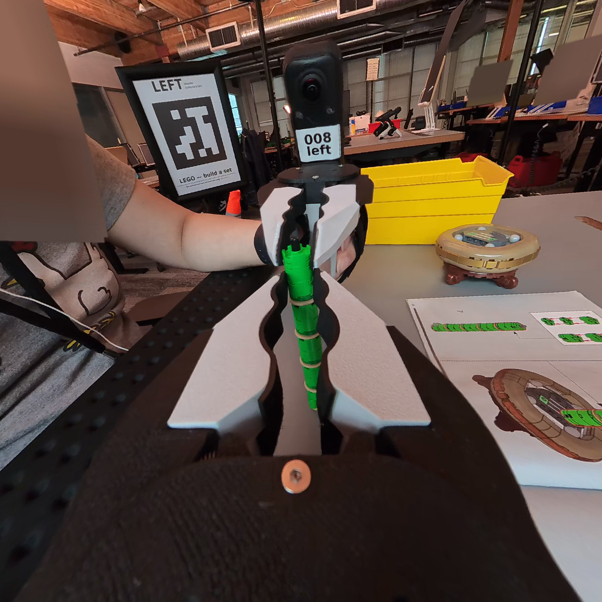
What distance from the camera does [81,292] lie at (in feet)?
0.938

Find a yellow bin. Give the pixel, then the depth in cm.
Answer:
(433,202), 38.3 cm

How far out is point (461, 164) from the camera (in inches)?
19.85

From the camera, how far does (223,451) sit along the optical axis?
0.189 feet

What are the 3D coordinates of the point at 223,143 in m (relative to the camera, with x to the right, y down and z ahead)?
(-0.230, -0.465, 0.745)

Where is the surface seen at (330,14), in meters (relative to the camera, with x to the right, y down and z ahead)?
(0.544, -5.367, 4.738)

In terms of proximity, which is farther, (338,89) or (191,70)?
(191,70)

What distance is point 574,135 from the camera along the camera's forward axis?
3011 millimetres

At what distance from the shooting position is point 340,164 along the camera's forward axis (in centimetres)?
24.7

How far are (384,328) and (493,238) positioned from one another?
29.0 cm

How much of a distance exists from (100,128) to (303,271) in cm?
709.0

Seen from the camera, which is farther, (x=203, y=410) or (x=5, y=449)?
(x=5, y=449)

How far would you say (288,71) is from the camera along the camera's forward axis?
0.189m

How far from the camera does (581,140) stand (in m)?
2.913

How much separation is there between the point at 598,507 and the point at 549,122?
3489 millimetres

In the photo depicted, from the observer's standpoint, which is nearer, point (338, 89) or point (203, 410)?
point (203, 410)

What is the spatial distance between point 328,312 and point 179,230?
14.71 inches

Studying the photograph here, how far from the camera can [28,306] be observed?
23.0 centimetres
